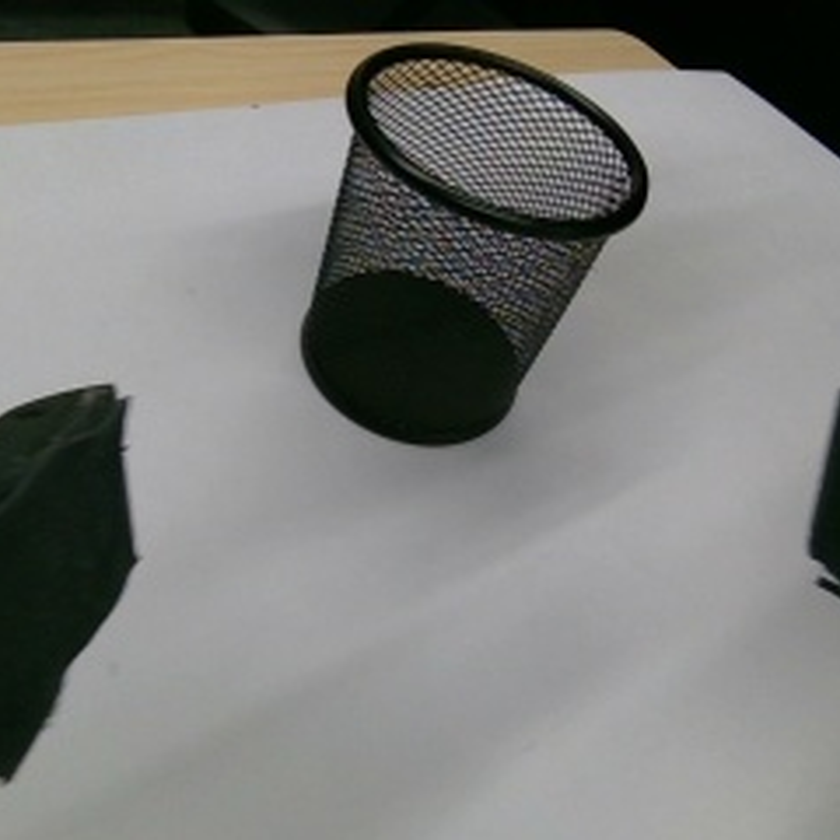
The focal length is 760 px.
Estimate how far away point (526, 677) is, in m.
0.220
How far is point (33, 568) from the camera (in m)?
0.070
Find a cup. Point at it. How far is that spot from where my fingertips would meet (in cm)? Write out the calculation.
Where the fingertips would meet: pixel (488, 470), depth ≈ 11.4 cm
Cup: pixel (491, 180), depth ≈ 25.8 cm
Ahead = object depth − fingertip depth = 25.8 − 11.4 = 14.4 cm
Right of the fingertips ≈ 1.3 cm
Down from the fingertips ≈ -8.9 cm
Distance = √(ahead² + right² + down²) = √(14.4² + 1.3² + (-8.9)²) = 17.0 cm
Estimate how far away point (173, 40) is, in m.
0.413
